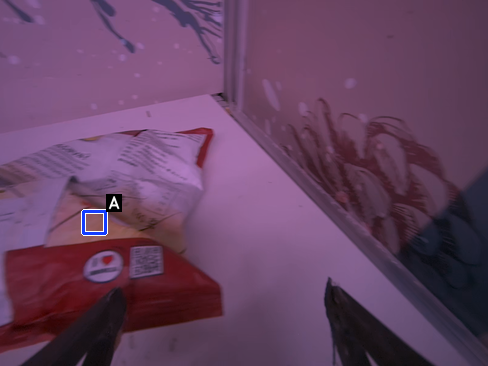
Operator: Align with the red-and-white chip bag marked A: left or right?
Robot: Left.
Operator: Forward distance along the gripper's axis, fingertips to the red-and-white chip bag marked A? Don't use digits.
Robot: Thirty-one millimetres.
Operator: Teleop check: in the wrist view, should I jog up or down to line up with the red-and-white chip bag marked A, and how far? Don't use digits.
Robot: Sixteen millimetres up.
